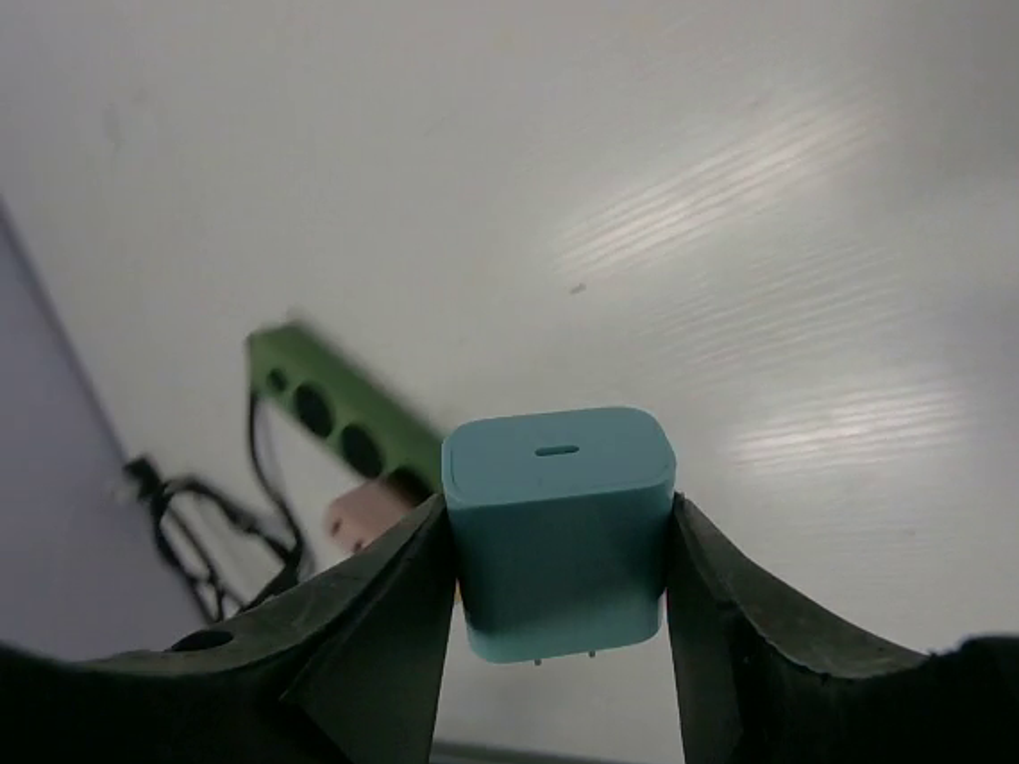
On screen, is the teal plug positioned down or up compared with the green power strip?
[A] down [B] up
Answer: [A]
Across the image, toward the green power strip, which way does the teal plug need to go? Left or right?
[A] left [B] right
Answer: [A]
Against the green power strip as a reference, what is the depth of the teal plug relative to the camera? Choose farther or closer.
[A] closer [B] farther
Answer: [A]
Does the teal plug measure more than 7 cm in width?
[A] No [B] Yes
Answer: [A]
